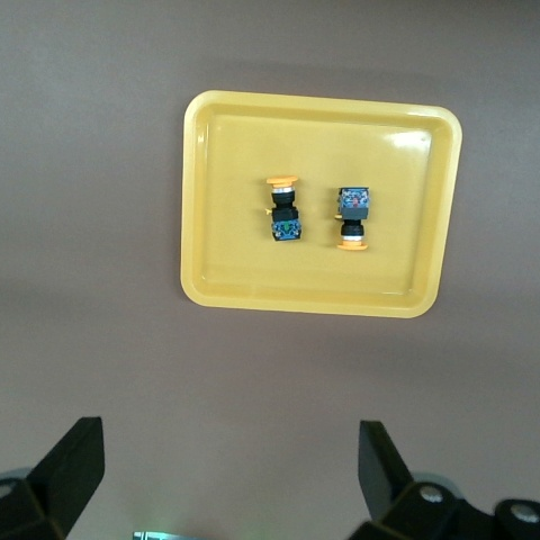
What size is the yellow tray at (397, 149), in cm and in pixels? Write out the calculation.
Real size ≈ 33.6 cm
Edges: (182, 196), (449, 212)
Size in pixels = √((449 − 182)² + (212 − 196)²) = 267 px
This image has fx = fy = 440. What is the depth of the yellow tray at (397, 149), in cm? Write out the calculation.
Distance from the camera = focal length × real size ÷ size in pixels = 440 × 33.6 ÷ 267 = 55.4 cm
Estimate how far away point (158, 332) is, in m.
0.602
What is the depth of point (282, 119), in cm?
54.0
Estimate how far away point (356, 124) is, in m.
0.542
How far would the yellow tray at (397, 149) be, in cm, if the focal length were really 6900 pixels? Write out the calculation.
Distance from the camera = focal length × real size ÷ size in pixels = 6900 × 33.6 ÷ 267 = 868.3 cm
